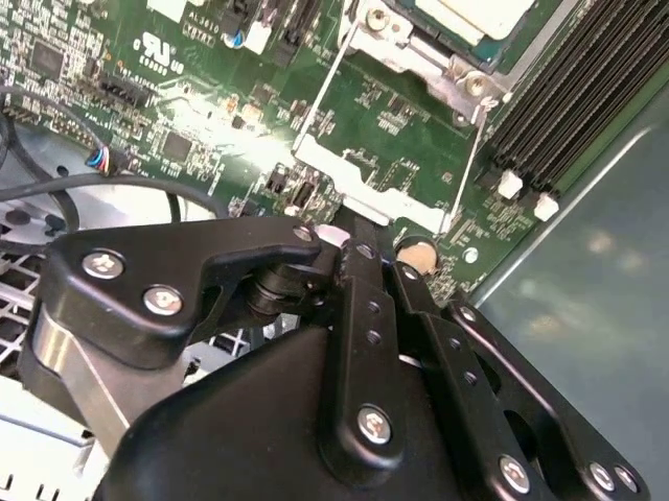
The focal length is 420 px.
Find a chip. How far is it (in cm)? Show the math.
Location: (47, 60)
Endpoints: (40, 73), (53, 48)
Size in the image = sqrt((53 - 40)^2 + (73 - 48)^2) = 28 px
Real size: about 1.2 cm
Distance from the camera = focal length * real size / size in the image = 420 * 1.2 / 28 = 18.0 cm
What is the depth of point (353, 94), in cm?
17.0
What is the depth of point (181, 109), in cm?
17.4
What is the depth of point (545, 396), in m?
0.098
